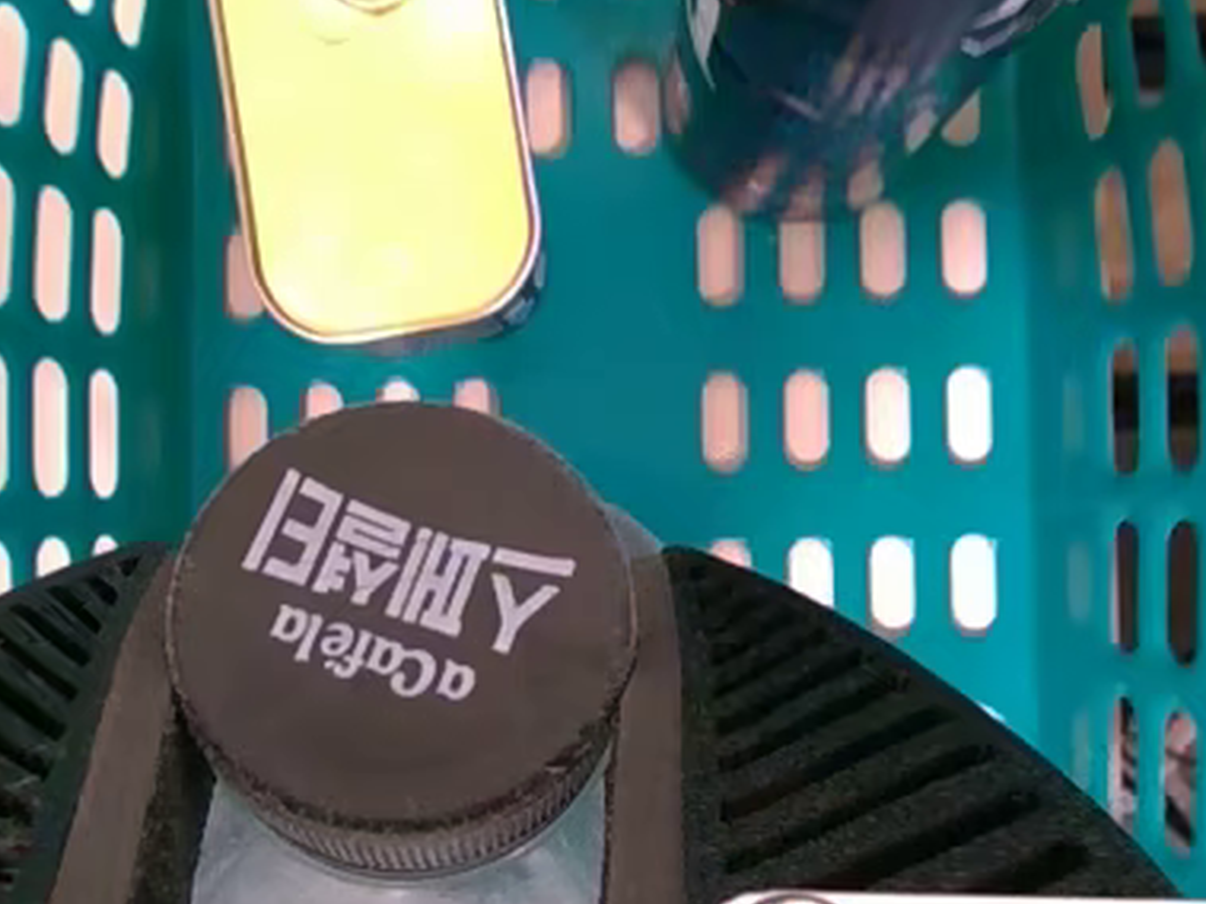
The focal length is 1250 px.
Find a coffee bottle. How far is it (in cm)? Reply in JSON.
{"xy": [402, 635], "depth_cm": 10.4}
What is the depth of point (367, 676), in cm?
10.2
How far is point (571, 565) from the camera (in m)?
0.106
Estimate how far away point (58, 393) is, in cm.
23.9
